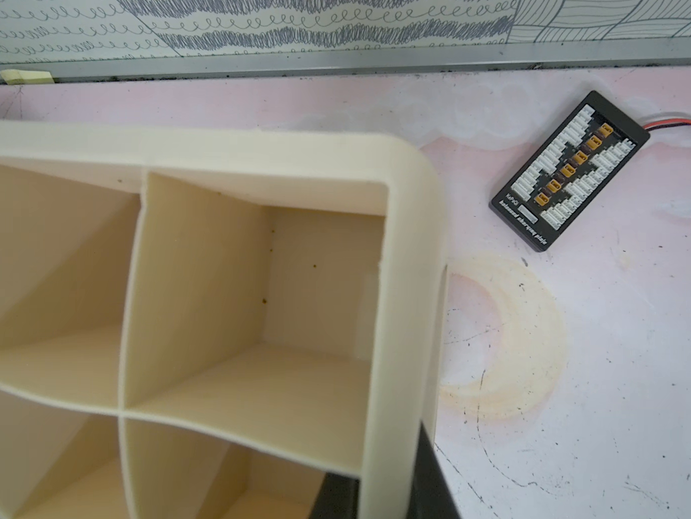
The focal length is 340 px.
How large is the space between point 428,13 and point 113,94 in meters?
0.408

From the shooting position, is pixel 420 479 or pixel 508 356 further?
pixel 508 356

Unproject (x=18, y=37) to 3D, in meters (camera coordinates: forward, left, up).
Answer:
(0.458, 0.418, 0.267)

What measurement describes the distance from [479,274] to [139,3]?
17.57 inches

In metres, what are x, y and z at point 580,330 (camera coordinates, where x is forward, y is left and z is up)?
(0.308, -0.227, -0.063)

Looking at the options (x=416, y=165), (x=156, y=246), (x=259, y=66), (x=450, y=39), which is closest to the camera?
(x=416, y=165)

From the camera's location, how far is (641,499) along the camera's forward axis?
29.1 cm

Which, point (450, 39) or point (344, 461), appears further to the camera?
point (450, 39)

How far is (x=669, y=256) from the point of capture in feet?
0.952

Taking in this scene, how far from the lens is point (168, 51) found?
0.444 m

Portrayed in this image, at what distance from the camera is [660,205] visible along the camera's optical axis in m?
0.293

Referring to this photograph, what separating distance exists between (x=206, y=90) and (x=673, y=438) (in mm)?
596

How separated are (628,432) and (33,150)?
1.412 ft

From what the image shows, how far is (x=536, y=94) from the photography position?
0.325 metres

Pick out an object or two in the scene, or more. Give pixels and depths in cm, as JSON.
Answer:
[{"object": "black connector board", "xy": [569, 171], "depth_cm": 29.8}]

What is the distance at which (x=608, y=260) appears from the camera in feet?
0.995

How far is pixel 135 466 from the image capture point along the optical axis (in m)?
0.086

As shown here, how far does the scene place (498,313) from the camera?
12.89 inches
